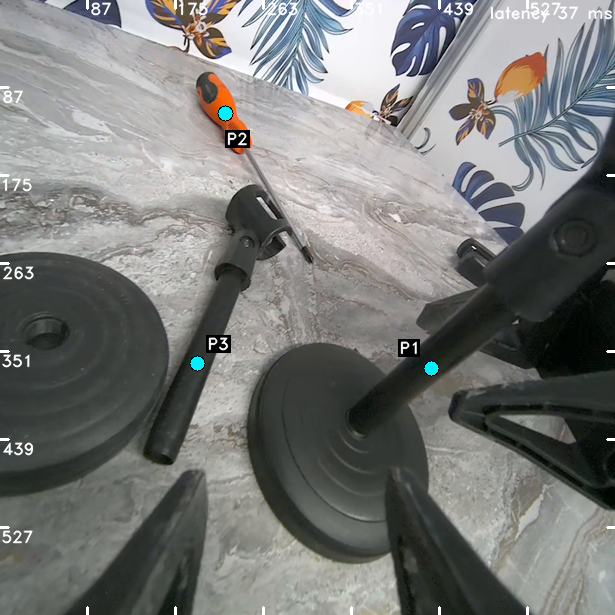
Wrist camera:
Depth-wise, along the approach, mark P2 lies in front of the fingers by 35 cm.
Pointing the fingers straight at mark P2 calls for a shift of 8 cm left and 7 cm up.
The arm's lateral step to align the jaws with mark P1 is 5 cm right.
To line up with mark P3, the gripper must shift left.
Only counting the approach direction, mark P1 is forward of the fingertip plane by 6 cm.
